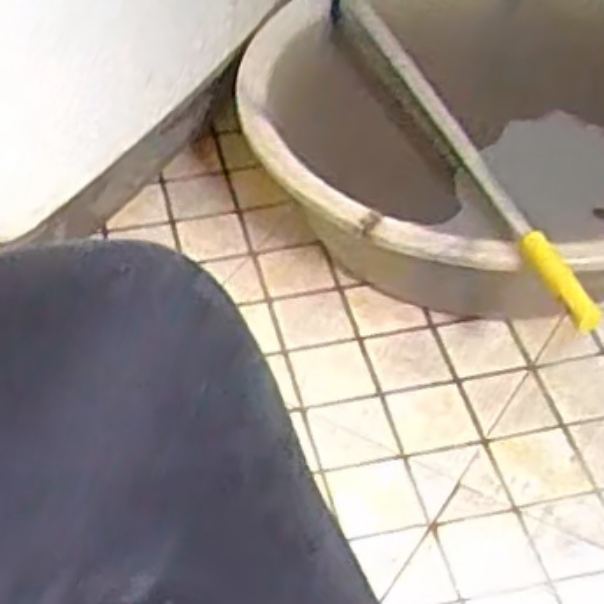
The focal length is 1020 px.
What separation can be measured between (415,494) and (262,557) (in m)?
0.493

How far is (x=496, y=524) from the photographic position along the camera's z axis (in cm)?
79.2

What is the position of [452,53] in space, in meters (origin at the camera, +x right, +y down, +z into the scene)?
(0.171, -0.281, 1.209)

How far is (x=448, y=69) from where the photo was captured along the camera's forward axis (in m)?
1.223

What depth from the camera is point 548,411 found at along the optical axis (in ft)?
2.849

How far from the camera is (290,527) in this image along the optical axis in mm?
343

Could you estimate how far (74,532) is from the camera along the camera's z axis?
28.2 cm

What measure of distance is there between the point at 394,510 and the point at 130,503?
54.0 cm

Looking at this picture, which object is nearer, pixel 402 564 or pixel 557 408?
pixel 402 564

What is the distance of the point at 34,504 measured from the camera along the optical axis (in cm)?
27.6

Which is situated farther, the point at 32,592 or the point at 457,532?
the point at 457,532

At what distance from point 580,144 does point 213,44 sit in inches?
14.02

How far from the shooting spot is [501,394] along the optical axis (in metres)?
0.892

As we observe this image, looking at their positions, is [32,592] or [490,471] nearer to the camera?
[32,592]

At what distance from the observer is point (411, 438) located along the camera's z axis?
2.776 ft

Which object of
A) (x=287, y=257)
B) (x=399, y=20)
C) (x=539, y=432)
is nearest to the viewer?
(x=539, y=432)

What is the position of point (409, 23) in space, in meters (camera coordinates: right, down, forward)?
(0.118, -0.303, 1.167)

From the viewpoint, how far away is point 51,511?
0.278 meters

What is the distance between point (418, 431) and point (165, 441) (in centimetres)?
58.6

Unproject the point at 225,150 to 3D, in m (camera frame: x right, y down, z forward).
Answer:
(-0.086, -0.167, 1.161)

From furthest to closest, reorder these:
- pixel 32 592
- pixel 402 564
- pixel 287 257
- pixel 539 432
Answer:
pixel 287 257 > pixel 539 432 > pixel 402 564 > pixel 32 592

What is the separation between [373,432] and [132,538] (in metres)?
0.576

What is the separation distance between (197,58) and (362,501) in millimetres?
411
